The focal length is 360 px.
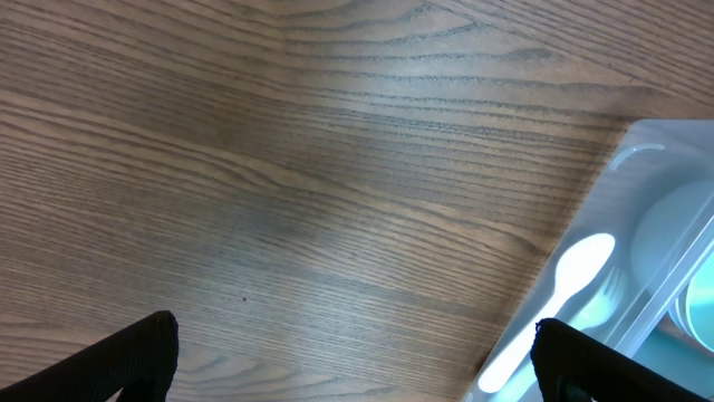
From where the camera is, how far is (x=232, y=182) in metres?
0.243

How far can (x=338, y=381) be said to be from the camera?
301mm

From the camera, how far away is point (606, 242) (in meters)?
0.268

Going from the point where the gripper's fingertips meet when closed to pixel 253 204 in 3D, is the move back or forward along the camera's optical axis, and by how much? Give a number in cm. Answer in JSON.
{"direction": "forward", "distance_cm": 15.3}

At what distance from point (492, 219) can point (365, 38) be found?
15.3 centimetres

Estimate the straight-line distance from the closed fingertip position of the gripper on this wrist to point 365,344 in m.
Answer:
0.212

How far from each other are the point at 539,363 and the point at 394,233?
0.173 meters

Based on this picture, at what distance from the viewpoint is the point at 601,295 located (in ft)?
0.944

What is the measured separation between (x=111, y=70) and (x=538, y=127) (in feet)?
0.903

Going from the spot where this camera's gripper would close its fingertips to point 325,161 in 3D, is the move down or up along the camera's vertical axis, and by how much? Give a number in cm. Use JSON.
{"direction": "up", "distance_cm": 6.1}

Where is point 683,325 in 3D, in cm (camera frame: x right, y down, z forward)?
(20.9, 7.9, 23.1)

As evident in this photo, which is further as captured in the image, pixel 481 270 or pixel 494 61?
pixel 481 270

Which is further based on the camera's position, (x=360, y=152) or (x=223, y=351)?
(x=223, y=351)

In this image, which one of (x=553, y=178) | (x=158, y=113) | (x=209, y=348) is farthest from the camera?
(x=209, y=348)

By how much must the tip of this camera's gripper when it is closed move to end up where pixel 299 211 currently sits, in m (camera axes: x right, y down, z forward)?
(-0.040, -0.027, 0.157)

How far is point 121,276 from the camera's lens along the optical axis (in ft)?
0.845

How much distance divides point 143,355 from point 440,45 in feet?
0.723

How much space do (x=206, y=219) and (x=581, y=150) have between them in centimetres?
26.6

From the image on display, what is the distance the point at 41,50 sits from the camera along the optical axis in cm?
21.0

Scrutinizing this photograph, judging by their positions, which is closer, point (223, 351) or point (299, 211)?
point (299, 211)

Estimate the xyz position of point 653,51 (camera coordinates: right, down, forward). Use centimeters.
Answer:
(19.4, -9.9, 23.6)

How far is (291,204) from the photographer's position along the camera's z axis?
0.821 feet

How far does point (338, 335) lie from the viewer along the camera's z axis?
0.287 m

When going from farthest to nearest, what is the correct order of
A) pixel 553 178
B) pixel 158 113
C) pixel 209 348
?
pixel 209 348 → pixel 553 178 → pixel 158 113

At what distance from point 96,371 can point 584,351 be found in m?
0.096

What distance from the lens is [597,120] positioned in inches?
9.75

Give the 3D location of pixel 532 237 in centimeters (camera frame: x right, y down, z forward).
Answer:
(13.1, 2.6, 27.2)
